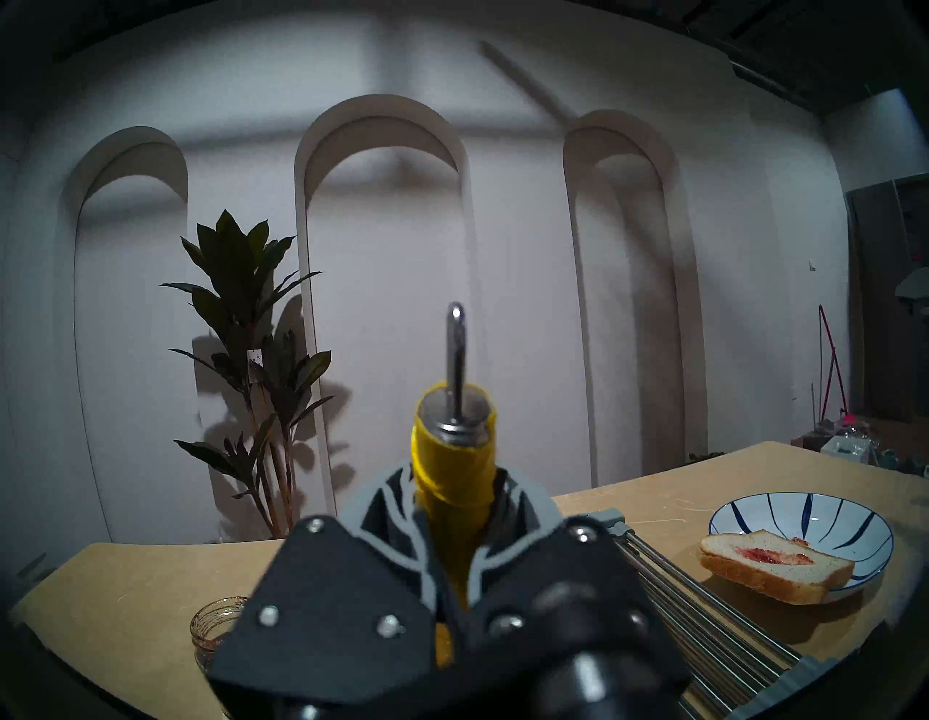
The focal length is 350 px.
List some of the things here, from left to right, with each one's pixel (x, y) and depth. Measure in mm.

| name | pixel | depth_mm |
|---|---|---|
| glass jar | [208, 626] | 185 |
| green potted plant | [274, 384] | 1377 |

